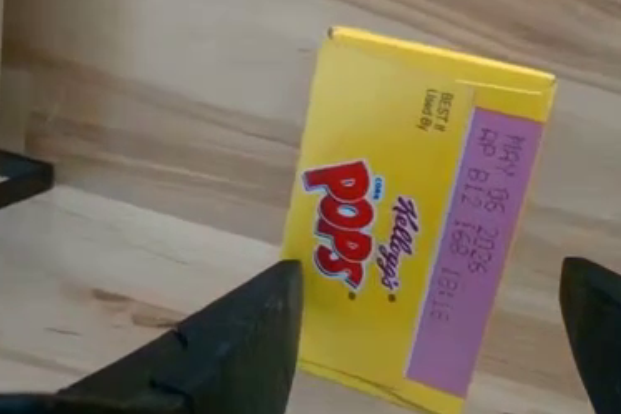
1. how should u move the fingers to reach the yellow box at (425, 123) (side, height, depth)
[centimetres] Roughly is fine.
0 centimeters left, 3 centimeters up and 0 centimeters forward
